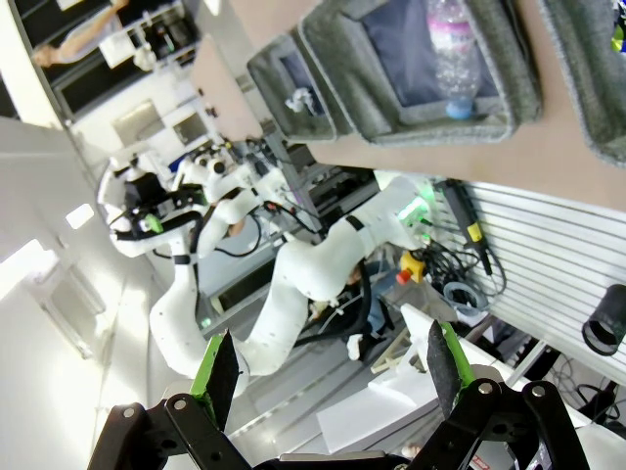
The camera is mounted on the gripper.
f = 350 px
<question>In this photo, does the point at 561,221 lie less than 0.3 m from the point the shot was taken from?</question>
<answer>No.</answer>
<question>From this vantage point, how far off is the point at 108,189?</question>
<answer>0.60 m.</answer>
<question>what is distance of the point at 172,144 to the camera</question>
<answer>5.81 m.</answer>
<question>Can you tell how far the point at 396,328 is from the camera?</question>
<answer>3.68 m.</answer>
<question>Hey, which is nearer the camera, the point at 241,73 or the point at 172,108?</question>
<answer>The point at 241,73.</answer>
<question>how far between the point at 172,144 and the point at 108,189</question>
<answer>5.83 m.</answer>
